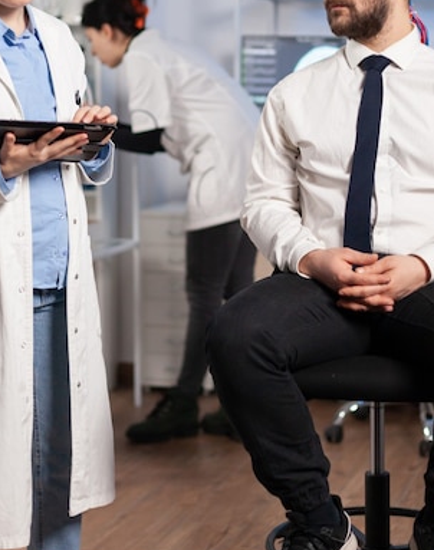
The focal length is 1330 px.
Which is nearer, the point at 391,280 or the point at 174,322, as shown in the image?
the point at 391,280

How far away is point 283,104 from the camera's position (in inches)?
91.4

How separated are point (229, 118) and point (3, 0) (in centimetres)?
180

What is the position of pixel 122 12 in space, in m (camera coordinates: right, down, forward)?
(-0.28, -0.78, 3.93)

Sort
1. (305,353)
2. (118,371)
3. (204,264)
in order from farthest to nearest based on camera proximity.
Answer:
1. (118,371)
2. (204,264)
3. (305,353)

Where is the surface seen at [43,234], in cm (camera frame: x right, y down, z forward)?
(-29, -7, 221)

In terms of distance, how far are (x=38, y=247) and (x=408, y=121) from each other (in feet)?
2.16

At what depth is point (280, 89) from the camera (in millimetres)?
2338

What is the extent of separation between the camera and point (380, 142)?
2.23m

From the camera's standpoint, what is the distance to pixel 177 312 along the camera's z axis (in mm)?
4516

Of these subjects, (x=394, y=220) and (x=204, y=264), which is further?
(x=204, y=264)

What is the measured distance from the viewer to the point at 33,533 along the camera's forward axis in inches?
93.0

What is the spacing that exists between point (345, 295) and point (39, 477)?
2.11 ft

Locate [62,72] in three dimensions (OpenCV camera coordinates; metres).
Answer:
(-0.27, -0.35, 2.27)

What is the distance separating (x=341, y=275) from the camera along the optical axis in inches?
83.2

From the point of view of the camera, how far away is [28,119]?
7.10 ft

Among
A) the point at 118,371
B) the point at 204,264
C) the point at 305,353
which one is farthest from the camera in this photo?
the point at 118,371

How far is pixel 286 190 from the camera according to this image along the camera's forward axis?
2355 mm

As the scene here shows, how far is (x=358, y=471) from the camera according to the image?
3.66 m

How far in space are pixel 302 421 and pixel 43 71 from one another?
2.44 ft

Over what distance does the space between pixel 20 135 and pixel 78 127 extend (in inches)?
3.6

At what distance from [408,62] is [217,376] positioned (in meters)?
0.65
